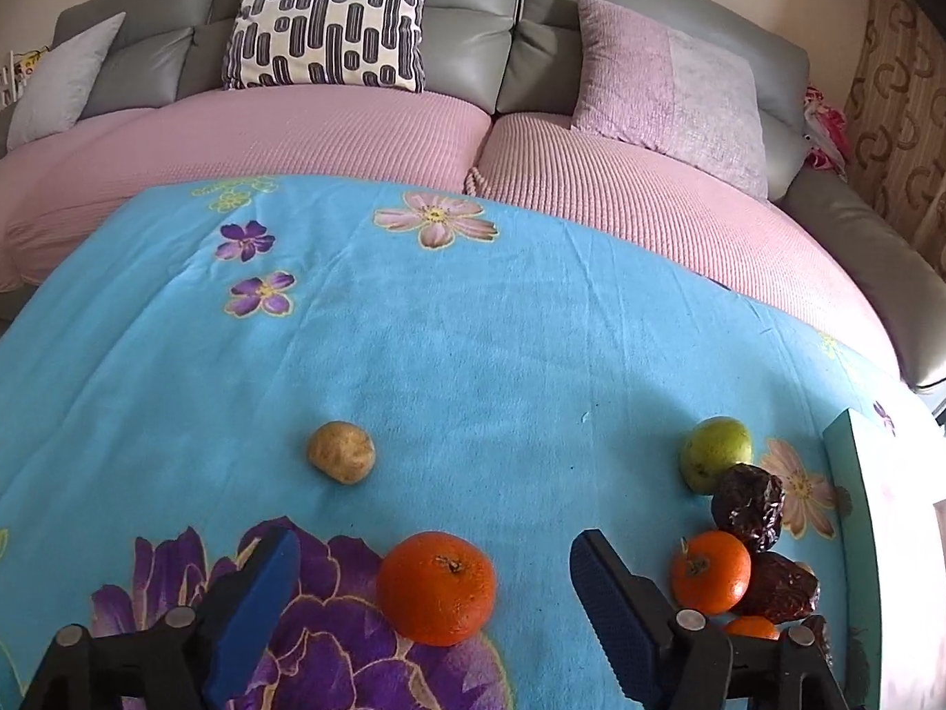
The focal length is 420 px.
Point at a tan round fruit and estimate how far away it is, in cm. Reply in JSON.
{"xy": [342, 452], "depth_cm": 15.4}
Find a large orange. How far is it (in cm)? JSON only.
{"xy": [436, 586], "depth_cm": 11.9}
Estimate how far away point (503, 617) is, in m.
0.138
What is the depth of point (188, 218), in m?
0.257
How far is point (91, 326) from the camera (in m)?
0.187
